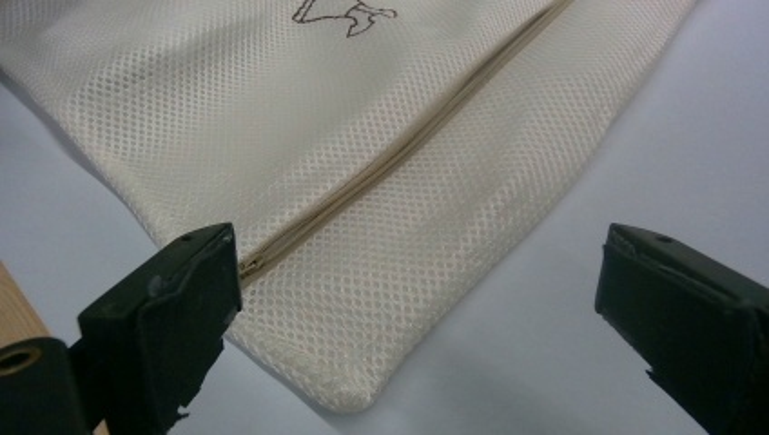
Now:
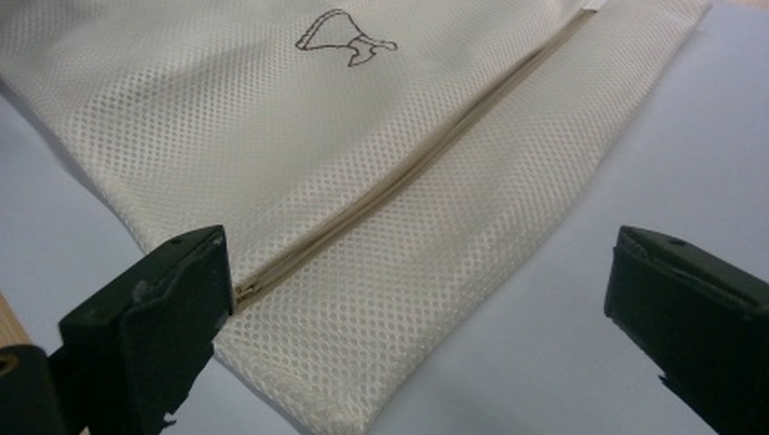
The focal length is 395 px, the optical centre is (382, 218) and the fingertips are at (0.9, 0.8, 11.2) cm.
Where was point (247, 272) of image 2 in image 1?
[250, 248]
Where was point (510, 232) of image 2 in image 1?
[517, 199]
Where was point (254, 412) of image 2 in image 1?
[262, 385]
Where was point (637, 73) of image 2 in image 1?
[651, 28]
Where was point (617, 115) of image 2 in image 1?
[630, 72]
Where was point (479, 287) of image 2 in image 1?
[486, 255]
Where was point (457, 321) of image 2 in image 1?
[465, 290]
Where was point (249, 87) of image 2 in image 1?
[246, 64]
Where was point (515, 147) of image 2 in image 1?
[522, 111]
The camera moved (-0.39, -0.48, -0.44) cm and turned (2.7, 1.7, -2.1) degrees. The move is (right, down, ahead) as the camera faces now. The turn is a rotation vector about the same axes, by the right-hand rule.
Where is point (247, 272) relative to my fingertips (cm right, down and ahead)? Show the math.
Same point in image 1: (250, 248)
Lens distortion: small
Without the rotation = (250, 248) rotated by (-2.7, -1.7, 2.1) degrees = (235, 262)
Parallax in x = 235 − 247 = -12 px
Pixels from centre = 235 − 382 = -147 px
Depth = (focal length × move right − pixels from centre × move ahead) / parallax = (395 × (-0.39) − (-147) × (-0.44)) / (-12) = (-154.05 − 64.68) / (-12) = -218.73 / (-12) = 18.2 cm
Right of the camera = (x − centre x) × depth / focal length = (247 − 382) × 18.2 / 395 = -6.2 cm
Down from the camera = (y − centre y) × depth / focal length = (272 − 218) × 18.2 / 395 = 2.5 cm
From the fingertips = (right, down, depth) − fingertips = (-6.2, 2.5, 18.2) − (0.9, 0.8, 11.2) = (-7.1, 1.7, 7.0) cm
Between the fingers? no
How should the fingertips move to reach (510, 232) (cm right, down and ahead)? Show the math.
Same point in image 1: (517, 199)
Lens distortion: small
Without the rotation = (517, 199) rotated by (-2.7, -1.7, 2.1) degrees = (504, 222)
Parallax in y = 222 − 232 = -10 px
Pixels from centre = 222 − 218 = 4 px
Depth = (focal length × move down − pixels from centre × move ahead) / parallax = (395 × (-0.48) − 4 × (-0.44)) / (-10) = (-189.6 − (-1.76)) / (-10) = -187.84 / (-10) = 18.8 cm
Right of the camera = (x − centre x) × depth / focal length = (510 − 382) × 18.8 / 395 = 6.1 cm
Down from the camera = (y − centre y) × depth / focal length = (232 − 218) × 18.8 / 395 = 0.7 cm
From the fingertips = (right, down, depth) − fingertips = (6.1, 0.7, 18.8) − (0.9, 0.8, 11.2) = (5.2, -0.1, 7.6) cm
Between the fingers? no
